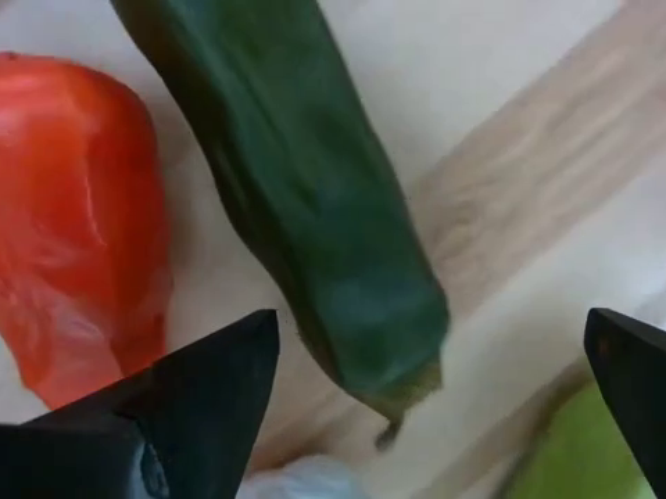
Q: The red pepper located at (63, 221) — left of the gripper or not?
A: Yes.
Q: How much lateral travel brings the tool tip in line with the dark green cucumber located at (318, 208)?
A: Left by 26mm.
